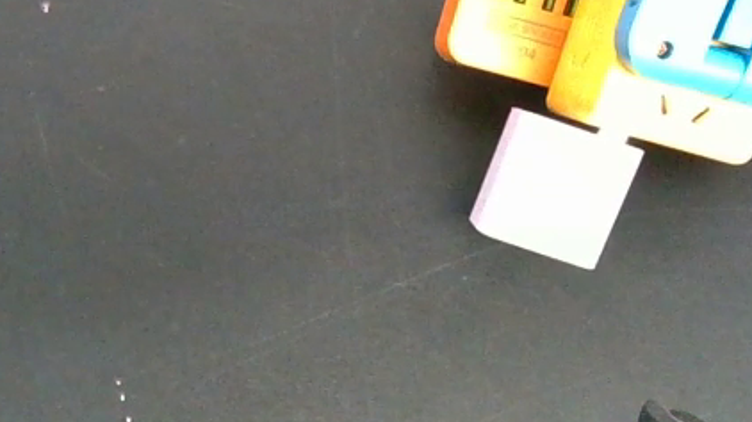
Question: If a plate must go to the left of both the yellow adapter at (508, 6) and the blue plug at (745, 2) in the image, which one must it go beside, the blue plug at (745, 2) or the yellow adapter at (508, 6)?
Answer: The yellow adapter

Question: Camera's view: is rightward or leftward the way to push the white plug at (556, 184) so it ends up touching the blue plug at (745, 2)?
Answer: Rightward

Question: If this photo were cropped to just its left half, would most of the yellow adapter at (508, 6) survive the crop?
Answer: No

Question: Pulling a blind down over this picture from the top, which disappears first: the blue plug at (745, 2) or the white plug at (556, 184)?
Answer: The blue plug

